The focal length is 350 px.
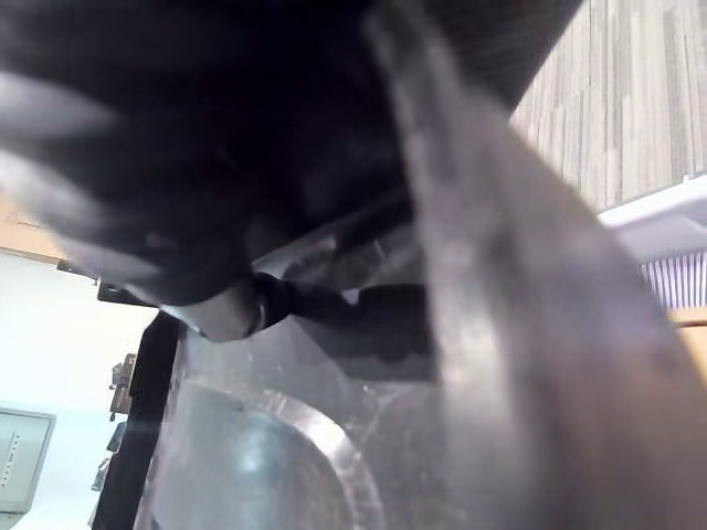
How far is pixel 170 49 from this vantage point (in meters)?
0.049

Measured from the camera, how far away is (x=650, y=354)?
0.227 feet

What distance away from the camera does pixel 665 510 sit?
0.263ft

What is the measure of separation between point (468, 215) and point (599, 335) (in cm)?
3.8

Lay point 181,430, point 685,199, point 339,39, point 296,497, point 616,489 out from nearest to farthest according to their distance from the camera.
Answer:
point 339,39
point 616,489
point 296,497
point 181,430
point 685,199

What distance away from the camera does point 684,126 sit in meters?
0.755

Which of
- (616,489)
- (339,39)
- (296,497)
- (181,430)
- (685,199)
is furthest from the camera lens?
(685,199)

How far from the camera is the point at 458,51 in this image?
6.0 cm

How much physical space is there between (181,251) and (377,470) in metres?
0.078

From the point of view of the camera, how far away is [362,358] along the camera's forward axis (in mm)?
110

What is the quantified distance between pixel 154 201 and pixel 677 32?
48.36 inches

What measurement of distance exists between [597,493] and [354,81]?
0.316 feet

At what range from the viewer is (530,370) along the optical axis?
0.080 metres

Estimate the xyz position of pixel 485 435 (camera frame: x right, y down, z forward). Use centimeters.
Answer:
(3.6, 3.7, 8.4)

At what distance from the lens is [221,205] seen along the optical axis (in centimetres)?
6.8

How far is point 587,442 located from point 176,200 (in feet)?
0.290

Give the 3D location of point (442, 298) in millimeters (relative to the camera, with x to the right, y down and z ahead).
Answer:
(29, 4, 94)

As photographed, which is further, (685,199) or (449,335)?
(685,199)

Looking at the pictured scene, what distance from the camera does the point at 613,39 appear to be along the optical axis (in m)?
0.880

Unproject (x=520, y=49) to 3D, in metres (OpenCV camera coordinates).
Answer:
(0.034, -0.043, 0.064)

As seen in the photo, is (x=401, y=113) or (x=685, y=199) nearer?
(x=401, y=113)

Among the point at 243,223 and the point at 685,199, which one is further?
the point at 685,199

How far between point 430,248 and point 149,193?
6.1cm
